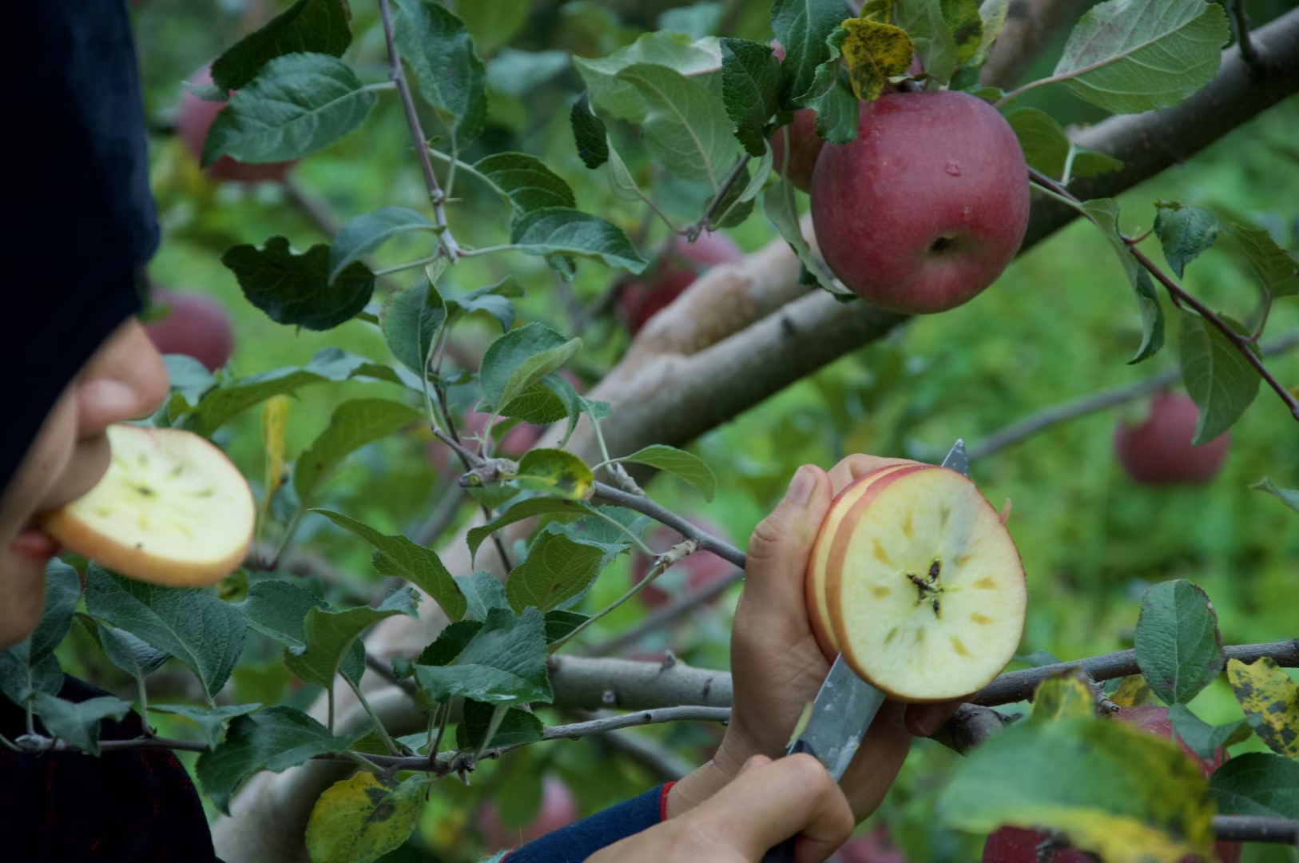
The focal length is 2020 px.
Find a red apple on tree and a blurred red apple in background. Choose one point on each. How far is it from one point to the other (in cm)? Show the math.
Red apple on tree: at (921, 201), depth ≈ 68.0 cm
Blurred red apple in background: at (673, 276), depth ≈ 120.4 cm
Difference in the image plane ≈ 7.9 cm
Depth difference = 120.4 − 68.0 = 52.4 cm
Straight-line distance = √(difference in the image plane² + depth difference²) = √(7.9² + 52.4²) = 53.0 cm
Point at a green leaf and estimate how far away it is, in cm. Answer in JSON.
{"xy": [282, 383], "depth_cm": 80.9}
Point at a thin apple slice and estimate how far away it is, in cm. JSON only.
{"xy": [923, 587], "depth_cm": 64.3}
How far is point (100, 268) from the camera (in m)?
0.546
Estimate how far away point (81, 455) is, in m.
0.571
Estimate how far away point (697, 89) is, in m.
0.717
